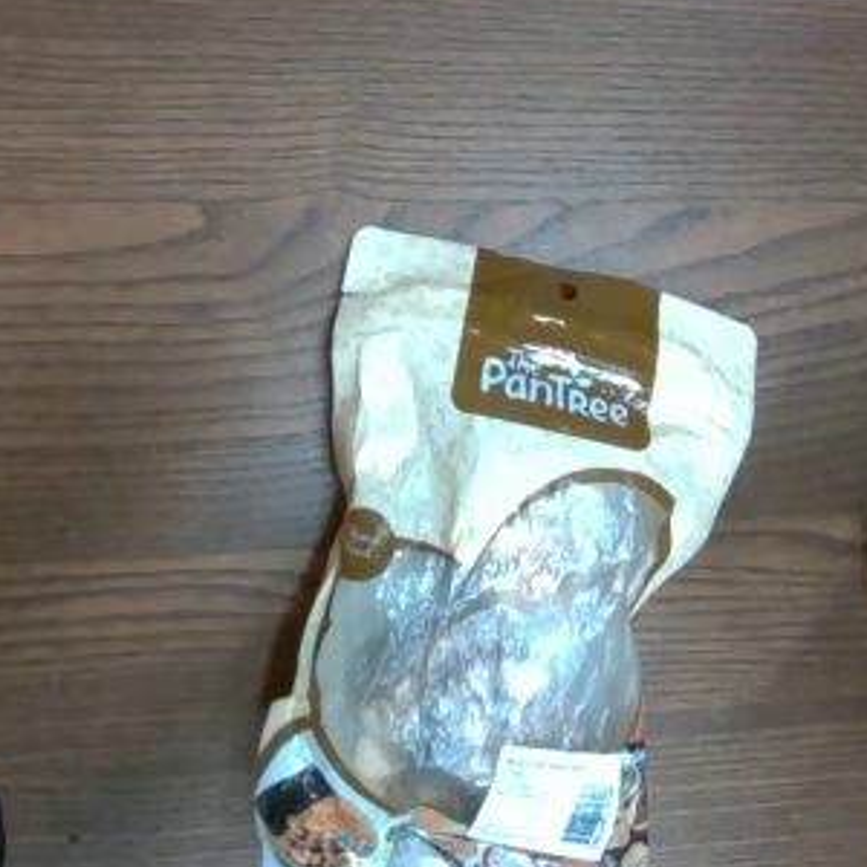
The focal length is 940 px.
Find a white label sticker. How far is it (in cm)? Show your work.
Position in the image: (553, 801)
Opposite edges: (538, 850), (552, 753)
Size in pixels = sqrt((552 - 538)**2 + (850 - 753)**2) = 98 px
Real size ~ 3.4 cm
Distance = focal length * real size / size in pixels = 940 * 3.4 / 98 = 32.6 cm
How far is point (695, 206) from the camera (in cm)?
35.5
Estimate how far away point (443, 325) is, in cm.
31.8
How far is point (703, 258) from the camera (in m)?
0.36
